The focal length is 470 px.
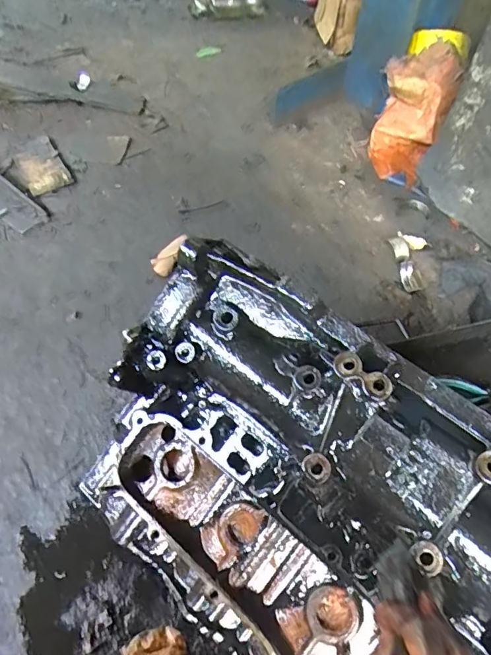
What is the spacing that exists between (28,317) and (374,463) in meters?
0.776

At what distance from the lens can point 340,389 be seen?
40.3 cm

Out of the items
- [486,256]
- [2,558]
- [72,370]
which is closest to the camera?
[2,558]

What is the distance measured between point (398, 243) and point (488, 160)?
250 mm

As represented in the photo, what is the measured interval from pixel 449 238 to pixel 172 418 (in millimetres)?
817

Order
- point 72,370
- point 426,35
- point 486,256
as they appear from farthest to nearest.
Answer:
point 426,35 → point 486,256 → point 72,370

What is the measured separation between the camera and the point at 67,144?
1170 millimetres

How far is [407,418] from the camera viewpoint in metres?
0.392

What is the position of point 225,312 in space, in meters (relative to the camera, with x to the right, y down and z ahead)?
(-0.019, -0.014, 0.444)

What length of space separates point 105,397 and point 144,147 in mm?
694

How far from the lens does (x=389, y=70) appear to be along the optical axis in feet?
3.783

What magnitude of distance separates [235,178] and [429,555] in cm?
97.1

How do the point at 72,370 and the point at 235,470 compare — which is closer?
the point at 235,470

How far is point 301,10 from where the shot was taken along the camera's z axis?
1.615 m

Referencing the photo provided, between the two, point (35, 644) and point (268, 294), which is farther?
point (35, 644)

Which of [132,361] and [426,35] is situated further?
[426,35]

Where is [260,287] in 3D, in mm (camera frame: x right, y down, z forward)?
(14, -39, 461)

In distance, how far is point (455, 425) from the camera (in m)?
0.390

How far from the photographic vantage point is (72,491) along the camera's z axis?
2.411ft

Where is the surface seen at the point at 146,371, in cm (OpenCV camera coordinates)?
(-9.8, 4.3, 46.5)

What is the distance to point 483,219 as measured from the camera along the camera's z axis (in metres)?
1.026

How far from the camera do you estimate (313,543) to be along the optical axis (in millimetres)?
447

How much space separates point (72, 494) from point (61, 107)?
1077 millimetres
